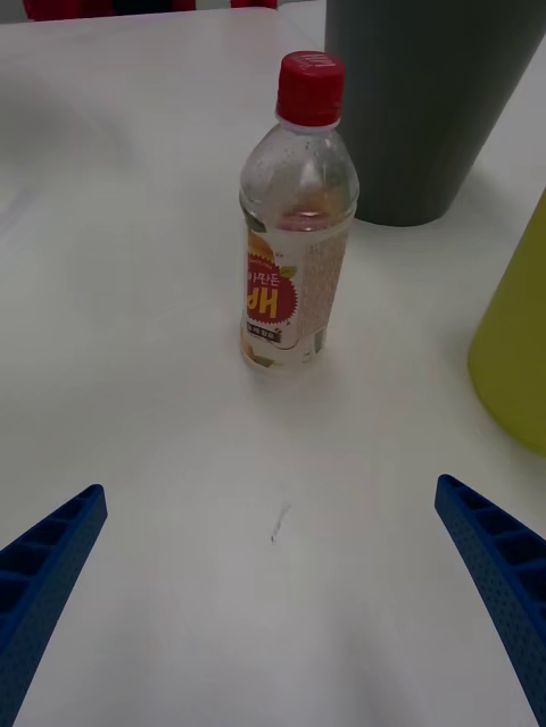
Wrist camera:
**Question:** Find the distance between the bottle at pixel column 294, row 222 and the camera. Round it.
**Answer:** 24 centimetres.

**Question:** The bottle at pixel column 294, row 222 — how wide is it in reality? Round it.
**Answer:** 6 centimetres.

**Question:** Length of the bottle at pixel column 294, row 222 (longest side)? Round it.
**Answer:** 19 centimetres.

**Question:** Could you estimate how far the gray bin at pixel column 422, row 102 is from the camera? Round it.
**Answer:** 36 centimetres.

